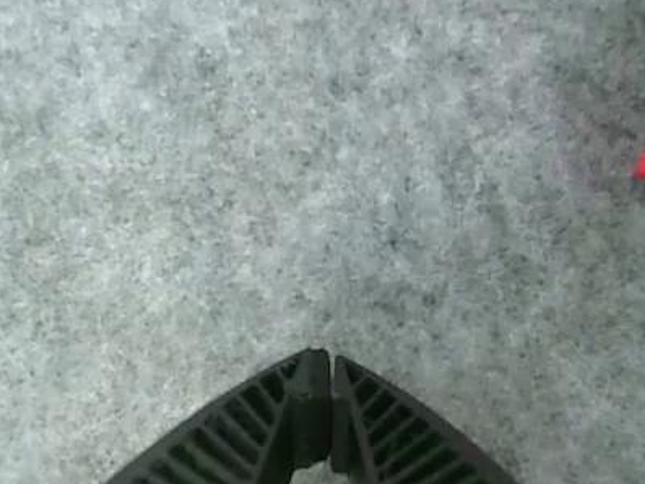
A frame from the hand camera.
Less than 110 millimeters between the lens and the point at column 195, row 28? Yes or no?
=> No.
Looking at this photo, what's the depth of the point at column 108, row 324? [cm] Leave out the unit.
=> 14.2
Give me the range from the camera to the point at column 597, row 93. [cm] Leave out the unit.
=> 13.6
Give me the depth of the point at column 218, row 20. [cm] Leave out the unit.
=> 14.6
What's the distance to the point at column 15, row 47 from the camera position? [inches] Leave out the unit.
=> 5.9
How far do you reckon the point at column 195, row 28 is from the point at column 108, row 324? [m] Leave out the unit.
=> 0.059
